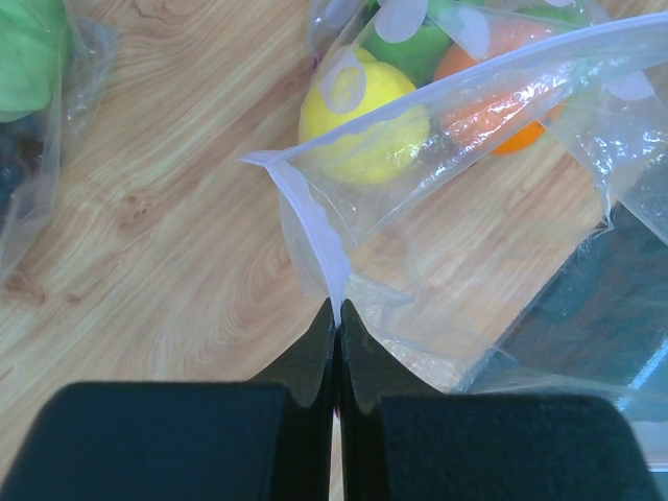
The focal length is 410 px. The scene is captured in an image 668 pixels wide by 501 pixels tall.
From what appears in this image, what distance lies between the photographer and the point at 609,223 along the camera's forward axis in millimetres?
366

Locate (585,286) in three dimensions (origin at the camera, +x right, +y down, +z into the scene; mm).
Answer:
(220, 30, 364)

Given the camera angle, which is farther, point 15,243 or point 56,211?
point 56,211

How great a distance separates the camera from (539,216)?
350mm

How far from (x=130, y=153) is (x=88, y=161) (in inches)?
1.09

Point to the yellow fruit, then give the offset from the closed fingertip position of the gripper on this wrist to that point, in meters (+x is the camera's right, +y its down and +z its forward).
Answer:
(388, 86), offset (0.026, -0.106, 0.059)

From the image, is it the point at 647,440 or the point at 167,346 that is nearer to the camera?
the point at 167,346

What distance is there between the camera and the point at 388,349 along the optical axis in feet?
1.06

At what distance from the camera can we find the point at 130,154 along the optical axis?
0.919ft

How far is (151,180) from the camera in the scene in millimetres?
283

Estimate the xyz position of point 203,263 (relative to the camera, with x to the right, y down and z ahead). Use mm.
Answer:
(-99, 7, 293)

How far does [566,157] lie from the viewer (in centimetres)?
35.4

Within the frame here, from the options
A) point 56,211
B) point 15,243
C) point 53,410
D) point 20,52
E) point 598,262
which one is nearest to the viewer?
point 53,410

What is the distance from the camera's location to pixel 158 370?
28.8 centimetres

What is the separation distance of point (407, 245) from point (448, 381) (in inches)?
4.67

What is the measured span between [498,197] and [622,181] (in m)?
0.12

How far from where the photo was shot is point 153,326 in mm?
287

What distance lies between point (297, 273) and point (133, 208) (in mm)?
124
